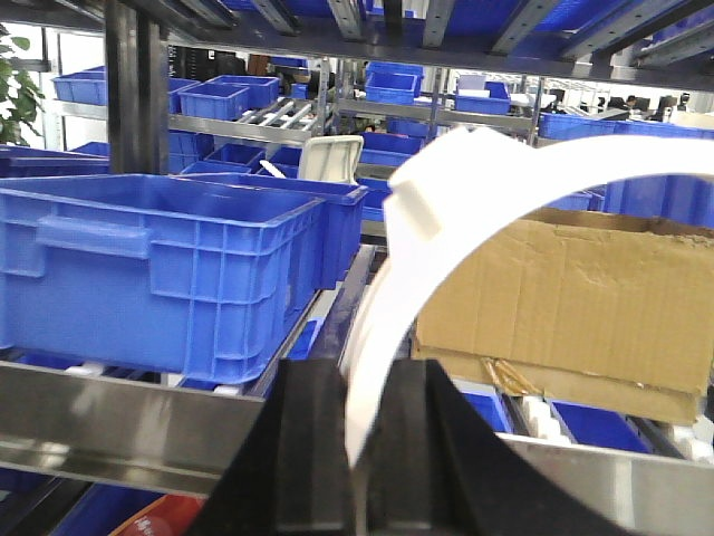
How far is the cardboard box at (570,296) from where the picture was taken? [cm]

approximately 55.6 centimetres

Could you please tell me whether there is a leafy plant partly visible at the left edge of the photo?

Yes, there is.

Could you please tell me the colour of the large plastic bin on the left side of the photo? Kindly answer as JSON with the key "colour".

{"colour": "blue"}

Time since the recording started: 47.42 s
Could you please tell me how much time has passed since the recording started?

47.42 s have passed since the recording started.

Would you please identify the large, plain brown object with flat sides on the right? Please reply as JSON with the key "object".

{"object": "cardboard box"}

